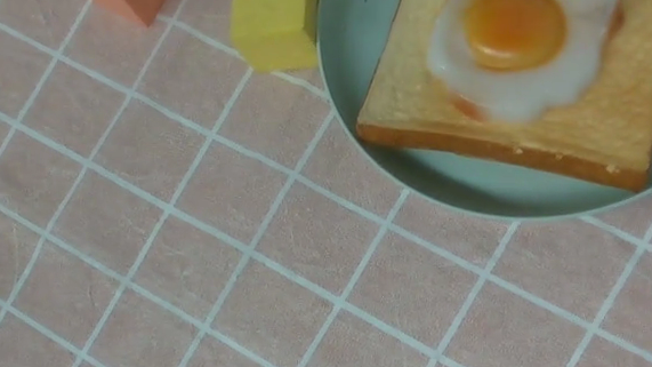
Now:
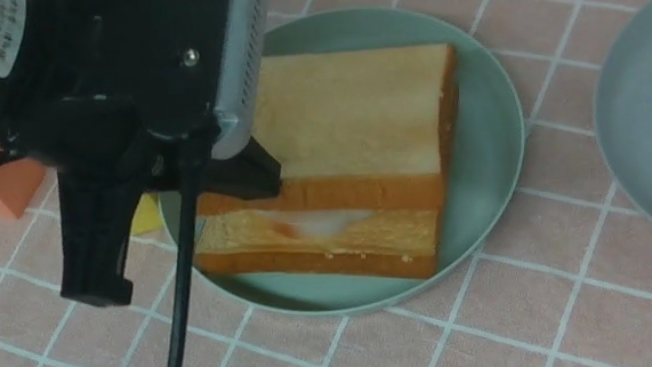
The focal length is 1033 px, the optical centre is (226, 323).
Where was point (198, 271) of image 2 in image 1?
[355, 139]
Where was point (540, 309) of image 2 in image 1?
out of view
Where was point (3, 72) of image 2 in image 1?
moved
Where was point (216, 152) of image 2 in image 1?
moved
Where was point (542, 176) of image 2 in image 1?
out of view
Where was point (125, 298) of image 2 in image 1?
moved
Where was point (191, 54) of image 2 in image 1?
moved
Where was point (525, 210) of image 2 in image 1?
out of view
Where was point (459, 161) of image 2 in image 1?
out of view
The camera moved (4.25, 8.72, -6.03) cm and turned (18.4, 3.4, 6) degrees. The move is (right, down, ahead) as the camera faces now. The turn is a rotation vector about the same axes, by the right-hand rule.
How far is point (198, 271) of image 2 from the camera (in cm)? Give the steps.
Match in image 1: (355, 139)
Lens distortion: small
Corrected for the turn = (355, 139) rotated by (-18.4, -3.4, -6) degrees = (290, 464)
Disparity in y = 464 - 271 = 193 px
Pixels from centre = 464 - 323 = 141 px
Depth = (focal length * move down - pixels from centre * move ahead) / disparity = (1033 * 8.72 - 141 * (-6.03)) / 193 = (9007.76 - (-850.23)) / 193 = 9857.99 / 193 = 51.1 cm
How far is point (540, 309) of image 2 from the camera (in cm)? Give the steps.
Match in image 1: out of view, so can't triangulate
Estimated depth ≈ 47.2 cm
